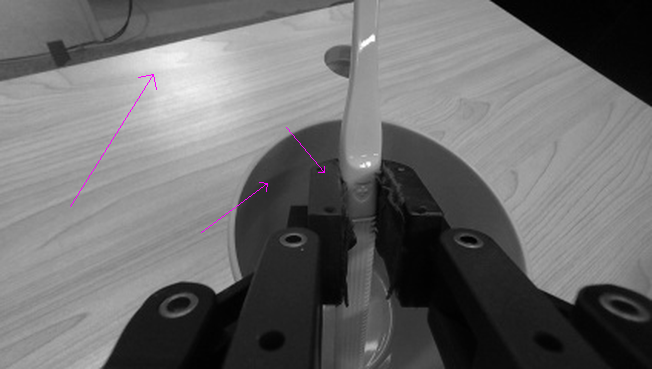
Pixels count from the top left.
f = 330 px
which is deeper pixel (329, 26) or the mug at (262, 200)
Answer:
pixel (329, 26)
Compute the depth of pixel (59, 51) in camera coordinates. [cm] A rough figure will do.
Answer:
108 cm
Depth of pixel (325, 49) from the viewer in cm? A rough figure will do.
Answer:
31 cm
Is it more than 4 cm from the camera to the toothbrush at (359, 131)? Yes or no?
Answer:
yes
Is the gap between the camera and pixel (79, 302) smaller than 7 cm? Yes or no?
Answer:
no
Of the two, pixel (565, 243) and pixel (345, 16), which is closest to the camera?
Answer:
pixel (565, 243)
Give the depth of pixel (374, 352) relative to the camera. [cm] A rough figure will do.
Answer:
17 cm
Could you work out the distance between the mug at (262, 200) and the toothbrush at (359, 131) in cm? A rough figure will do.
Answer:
4 cm
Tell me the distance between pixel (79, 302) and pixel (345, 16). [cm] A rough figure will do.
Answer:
33 cm
